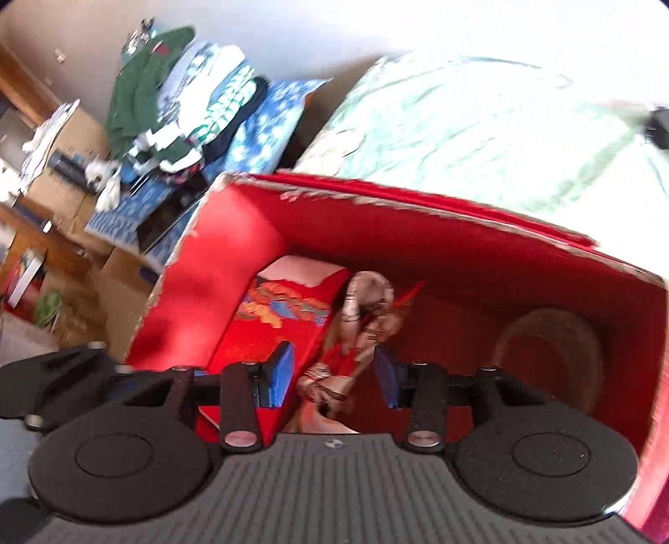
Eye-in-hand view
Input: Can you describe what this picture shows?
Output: A black gripper with blue-tipped fingers is over an open red box holding a red packet and a patterned scarf, with a pale green sheet and a pile of folded clothes behind it.
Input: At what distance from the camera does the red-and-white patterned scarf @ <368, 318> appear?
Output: Maybe 219 mm.
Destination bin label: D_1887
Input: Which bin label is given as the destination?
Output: The destination bin label is D_1887.
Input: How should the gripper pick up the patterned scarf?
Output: Pinch a fold gently and lift.
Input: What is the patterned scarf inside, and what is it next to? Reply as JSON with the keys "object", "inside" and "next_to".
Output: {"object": "patterned scarf", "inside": "red box", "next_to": "red packet"}
